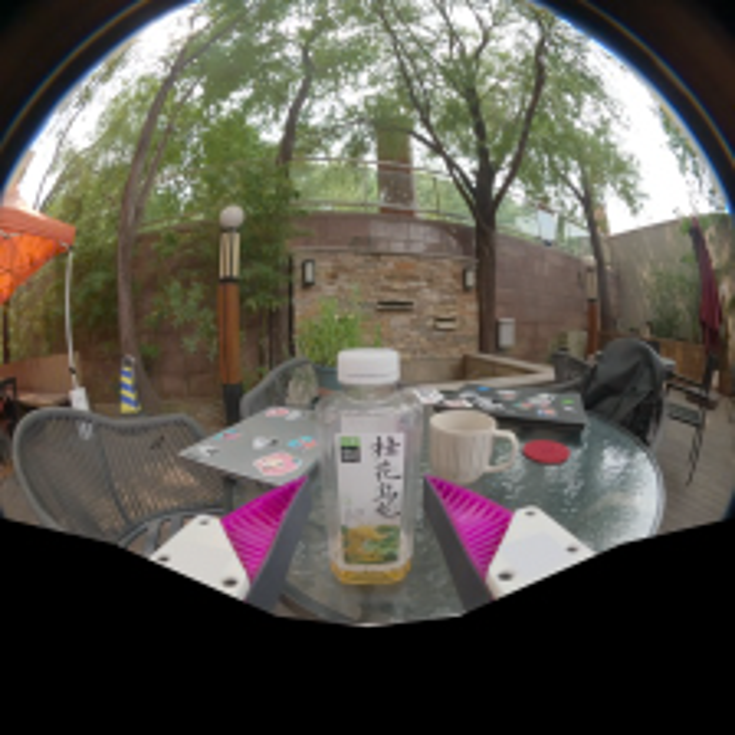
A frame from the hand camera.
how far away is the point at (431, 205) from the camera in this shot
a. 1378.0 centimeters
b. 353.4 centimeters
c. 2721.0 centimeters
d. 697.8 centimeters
b

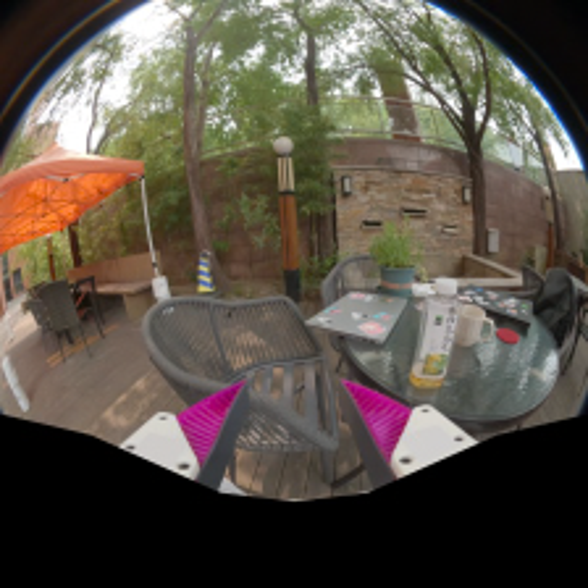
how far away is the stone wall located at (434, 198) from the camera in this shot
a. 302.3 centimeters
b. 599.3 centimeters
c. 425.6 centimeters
a

